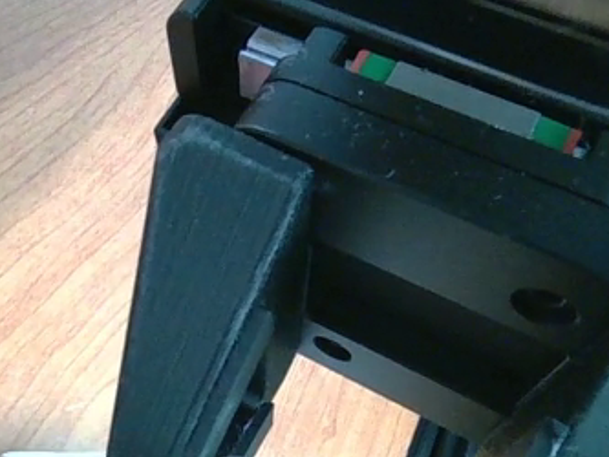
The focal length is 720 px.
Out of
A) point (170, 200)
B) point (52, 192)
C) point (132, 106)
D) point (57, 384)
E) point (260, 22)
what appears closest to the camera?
point (170, 200)

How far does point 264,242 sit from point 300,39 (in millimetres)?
35

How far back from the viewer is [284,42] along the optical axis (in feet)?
0.34

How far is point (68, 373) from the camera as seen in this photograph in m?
0.23

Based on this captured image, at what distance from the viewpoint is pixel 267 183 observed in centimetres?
8.4

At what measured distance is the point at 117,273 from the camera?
0.26 meters

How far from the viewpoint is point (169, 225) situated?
0.08m

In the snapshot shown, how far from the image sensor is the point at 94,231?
0.26 m

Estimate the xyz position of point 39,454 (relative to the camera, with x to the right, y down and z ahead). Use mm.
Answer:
(-83, 71, 212)

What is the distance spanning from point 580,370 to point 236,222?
43 mm

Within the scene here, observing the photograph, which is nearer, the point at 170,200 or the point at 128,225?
the point at 170,200

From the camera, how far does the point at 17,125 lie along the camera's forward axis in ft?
0.82

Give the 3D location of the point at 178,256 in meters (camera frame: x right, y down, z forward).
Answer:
(-0.015, 0.003, 0.083)

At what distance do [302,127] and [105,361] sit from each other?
0.18 meters

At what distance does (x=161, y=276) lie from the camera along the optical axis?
0.08m

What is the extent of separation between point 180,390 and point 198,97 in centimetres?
4.8

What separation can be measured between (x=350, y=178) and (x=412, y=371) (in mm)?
44

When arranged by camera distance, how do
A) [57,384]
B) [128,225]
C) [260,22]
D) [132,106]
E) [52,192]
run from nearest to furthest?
1. [260,22]
2. [57,384]
3. [52,192]
4. [128,225]
5. [132,106]

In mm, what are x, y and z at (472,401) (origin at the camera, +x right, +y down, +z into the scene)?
(26, 27, 113)

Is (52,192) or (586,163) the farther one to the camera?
(52,192)

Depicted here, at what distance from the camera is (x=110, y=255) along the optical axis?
0.26 metres

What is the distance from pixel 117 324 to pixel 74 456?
51 mm

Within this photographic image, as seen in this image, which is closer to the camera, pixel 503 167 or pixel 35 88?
pixel 503 167
